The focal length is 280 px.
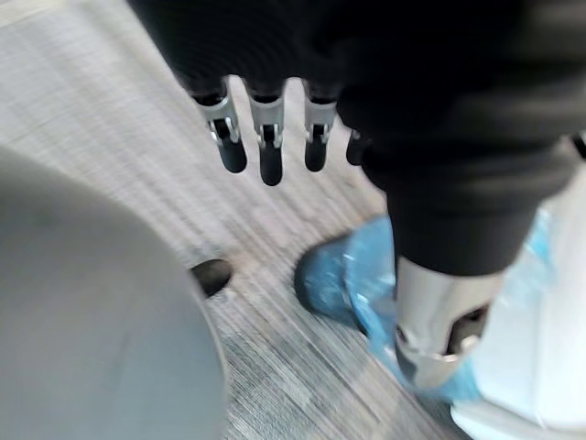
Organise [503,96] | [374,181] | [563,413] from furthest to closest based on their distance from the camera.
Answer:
1. [563,413]
2. [374,181]
3. [503,96]

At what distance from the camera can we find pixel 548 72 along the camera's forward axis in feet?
0.134

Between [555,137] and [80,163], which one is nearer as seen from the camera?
[555,137]

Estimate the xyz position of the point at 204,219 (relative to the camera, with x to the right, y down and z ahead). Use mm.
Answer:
(-207, -14, 581)

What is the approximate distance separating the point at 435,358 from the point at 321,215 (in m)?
0.637

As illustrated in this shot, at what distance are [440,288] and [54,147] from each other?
0.653m

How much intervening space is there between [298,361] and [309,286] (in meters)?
0.188

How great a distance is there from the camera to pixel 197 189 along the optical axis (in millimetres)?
586

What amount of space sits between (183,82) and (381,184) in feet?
0.218

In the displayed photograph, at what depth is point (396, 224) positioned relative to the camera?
2.58 inches

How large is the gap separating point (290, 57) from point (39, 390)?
200mm

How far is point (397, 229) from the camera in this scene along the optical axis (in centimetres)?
6.6

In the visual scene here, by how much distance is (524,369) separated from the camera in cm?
51.0

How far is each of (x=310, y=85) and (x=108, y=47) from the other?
67.4 centimetres

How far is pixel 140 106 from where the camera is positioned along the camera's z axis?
22.25 inches

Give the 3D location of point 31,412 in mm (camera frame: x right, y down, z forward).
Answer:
(-138, 95, 136)

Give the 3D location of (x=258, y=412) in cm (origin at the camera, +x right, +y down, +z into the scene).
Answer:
(-9.1, 38.2, 56.6)

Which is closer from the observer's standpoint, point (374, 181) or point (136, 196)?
point (374, 181)

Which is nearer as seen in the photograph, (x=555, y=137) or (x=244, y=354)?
(x=555, y=137)

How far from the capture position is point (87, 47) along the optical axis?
21.42 inches

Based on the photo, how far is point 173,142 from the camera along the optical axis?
58.1 cm

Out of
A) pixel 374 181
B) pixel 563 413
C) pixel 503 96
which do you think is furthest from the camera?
pixel 563 413

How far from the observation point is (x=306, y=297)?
596 millimetres
